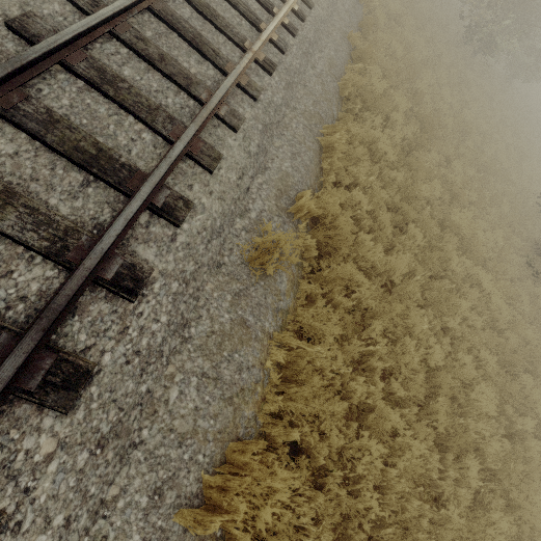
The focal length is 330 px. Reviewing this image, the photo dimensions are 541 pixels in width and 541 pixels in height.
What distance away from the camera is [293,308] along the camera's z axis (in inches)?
191

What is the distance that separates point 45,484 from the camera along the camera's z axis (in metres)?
2.30

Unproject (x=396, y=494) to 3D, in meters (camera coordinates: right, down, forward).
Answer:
(1.65, 2.93, 4.36)

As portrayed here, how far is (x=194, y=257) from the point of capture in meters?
3.68

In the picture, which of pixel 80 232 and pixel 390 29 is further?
pixel 390 29

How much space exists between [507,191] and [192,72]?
14.3m

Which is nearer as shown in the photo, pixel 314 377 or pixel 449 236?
pixel 314 377

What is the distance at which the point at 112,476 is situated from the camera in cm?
263

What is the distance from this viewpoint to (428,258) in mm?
7359

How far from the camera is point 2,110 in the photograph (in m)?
3.03

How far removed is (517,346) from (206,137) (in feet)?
29.7

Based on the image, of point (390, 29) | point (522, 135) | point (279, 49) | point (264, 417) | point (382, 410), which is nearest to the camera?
point (264, 417)

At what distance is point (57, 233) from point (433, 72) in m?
17.3

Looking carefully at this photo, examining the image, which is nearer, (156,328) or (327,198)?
(156,328)

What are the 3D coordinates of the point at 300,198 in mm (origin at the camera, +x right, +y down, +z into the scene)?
(477, -1127, 5192)

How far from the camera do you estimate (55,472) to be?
234cm

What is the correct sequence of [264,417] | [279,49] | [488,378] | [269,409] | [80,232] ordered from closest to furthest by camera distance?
[80,232], [264,417], [269,409], [279,49], [488,378]

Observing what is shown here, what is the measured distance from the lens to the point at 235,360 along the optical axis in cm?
361

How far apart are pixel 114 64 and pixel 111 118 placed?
885 millimetres

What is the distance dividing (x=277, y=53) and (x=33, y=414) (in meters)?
6.92

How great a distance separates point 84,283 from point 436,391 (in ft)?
18.3

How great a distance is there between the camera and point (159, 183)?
365 cm

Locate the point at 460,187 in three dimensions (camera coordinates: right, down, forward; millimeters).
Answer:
(5804, -2538, 10011)
